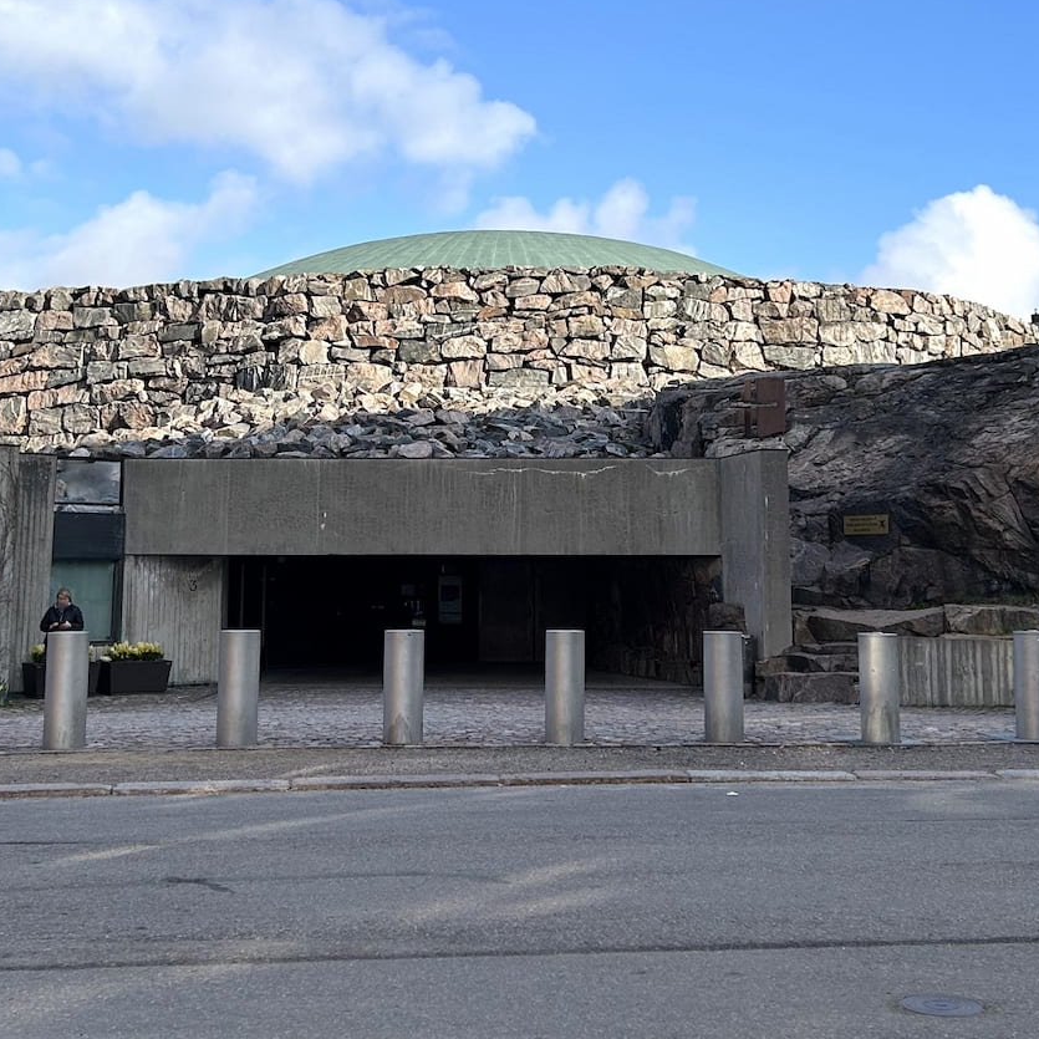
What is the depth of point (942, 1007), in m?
5.027
